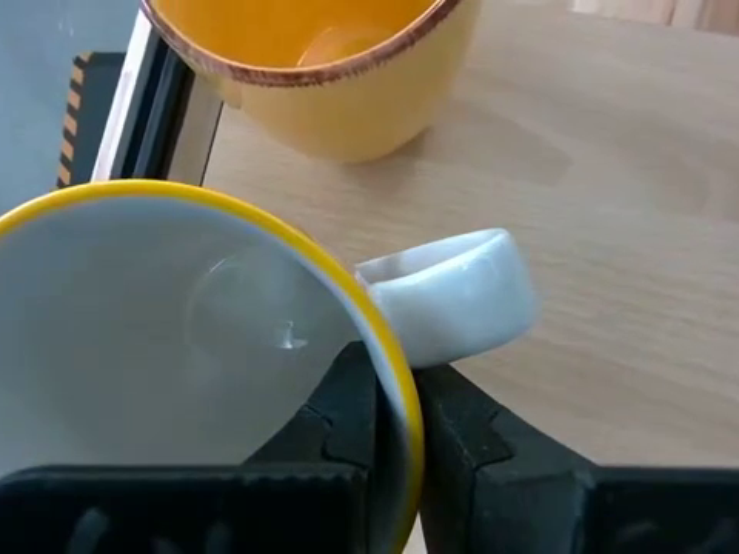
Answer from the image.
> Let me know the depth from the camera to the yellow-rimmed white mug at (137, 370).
It's roughly 115 mm from the lens.
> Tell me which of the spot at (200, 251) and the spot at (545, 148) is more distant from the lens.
My answer is the spot at (545, 148).
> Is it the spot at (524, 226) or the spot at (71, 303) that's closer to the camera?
The spot at (71, 303).
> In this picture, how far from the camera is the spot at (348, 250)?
The spot at (348, 250) sits about 205 mm away.
